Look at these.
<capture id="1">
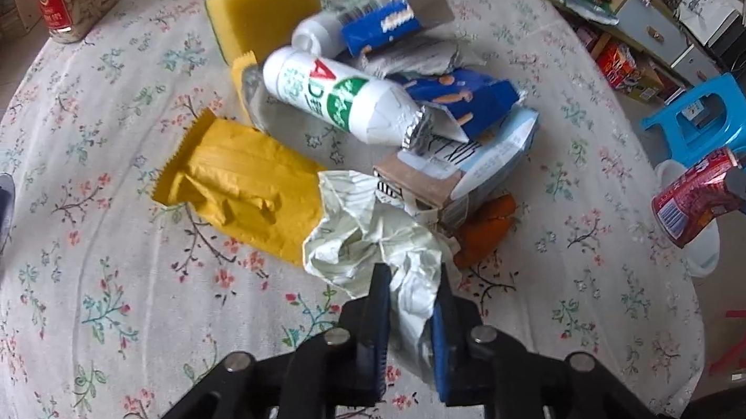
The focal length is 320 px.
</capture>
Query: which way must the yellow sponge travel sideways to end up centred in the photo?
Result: Right
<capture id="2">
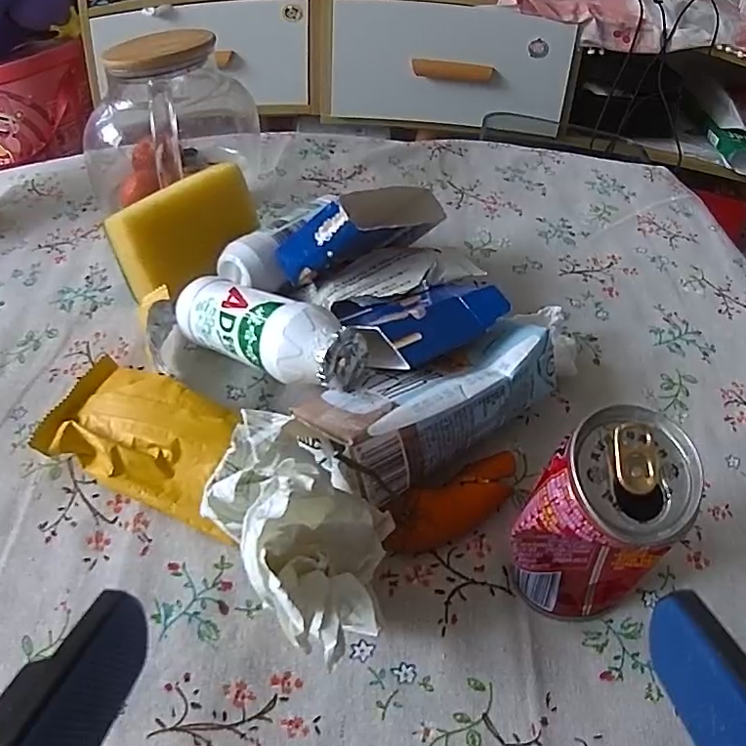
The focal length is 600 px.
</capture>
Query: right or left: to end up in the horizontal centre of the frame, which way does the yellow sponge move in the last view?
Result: Right
